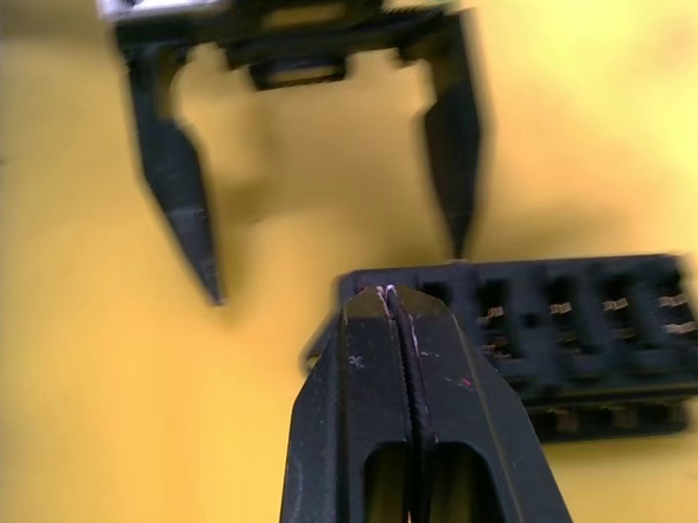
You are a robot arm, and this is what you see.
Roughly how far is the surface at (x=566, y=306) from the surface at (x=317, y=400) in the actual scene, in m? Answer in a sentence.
Taking depth into account, the surface at (x=566, y=306) and the surface at (x=317, y=400) are 0.085 m apart.
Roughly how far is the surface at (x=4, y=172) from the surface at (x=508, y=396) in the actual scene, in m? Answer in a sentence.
Taking depth into account, the surface at (x=4, y=172) and the surface at (x=508, y=396) are 0.193 m apart.
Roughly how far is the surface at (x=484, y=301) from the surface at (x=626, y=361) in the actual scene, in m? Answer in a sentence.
Taking depth into account, the surface at (x=484, y=301) and the surface at (x=626, y=361) are 0.037 m apart.
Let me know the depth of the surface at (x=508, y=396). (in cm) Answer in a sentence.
The z-distance from the camera to the surface at (x=508, y=396) is 6.5 cm.
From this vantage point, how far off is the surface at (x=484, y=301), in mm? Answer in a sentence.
The camera sees the surface at (x=484, y=301) at a depth of 125 mm.
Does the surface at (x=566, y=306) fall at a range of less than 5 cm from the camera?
No
